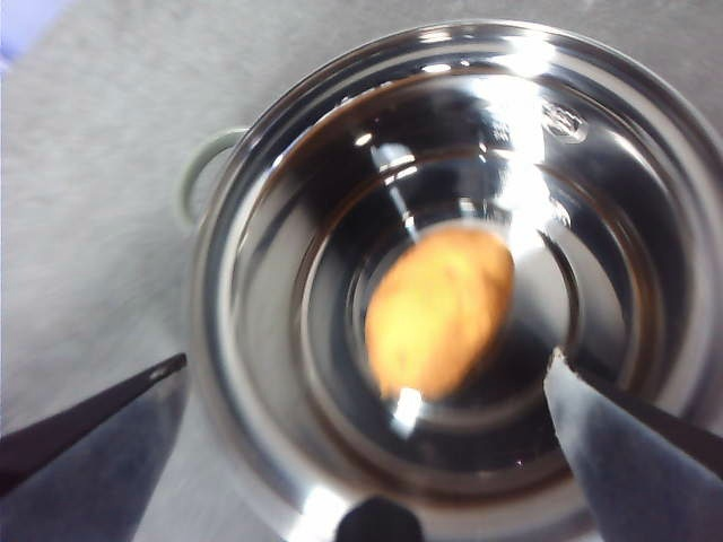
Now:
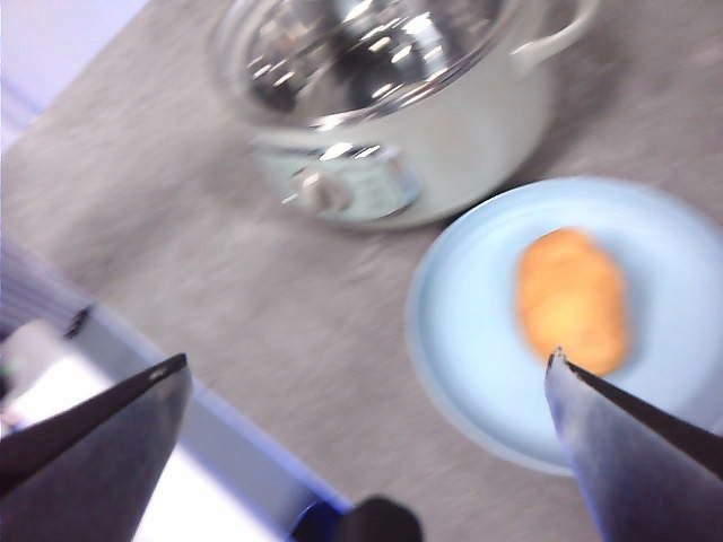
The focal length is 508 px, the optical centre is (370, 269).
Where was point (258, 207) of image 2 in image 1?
hidden
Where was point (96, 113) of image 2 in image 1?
[26, 142]
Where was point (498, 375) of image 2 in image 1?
out of view
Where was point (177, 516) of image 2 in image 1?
out of view
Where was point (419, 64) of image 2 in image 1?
hidden
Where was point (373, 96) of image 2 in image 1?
hidden
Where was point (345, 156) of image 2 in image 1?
out of view
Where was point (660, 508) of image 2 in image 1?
on the gripper
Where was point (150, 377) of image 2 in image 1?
on the gripper
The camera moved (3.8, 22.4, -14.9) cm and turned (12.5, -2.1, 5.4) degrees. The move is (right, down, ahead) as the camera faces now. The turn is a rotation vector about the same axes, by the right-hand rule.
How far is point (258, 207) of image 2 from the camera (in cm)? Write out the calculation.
Match in image 1: hidden, so can't triangulate
Estimated depth ≈ 48.7 cm
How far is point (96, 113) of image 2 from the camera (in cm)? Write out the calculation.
Match in image 1: (26, 142)
Lens distortion: small
With the camera's turn undone = (26, 142) rotated by (-12.5, 2.1, -5.4) degrees = (55, 287)
Shift in y = 287 - 113 = 174 px
Pixels from centre = 287 - 269 = 18 px
Depth = (focal length · move down - pixels from centre · move ahead) / shift = (508 · 22.4 - 18 · (-14.9)) / 174 = (11379.2 - (-268.2)) / 174 = 11647.4 / 174 = 66.9 cm
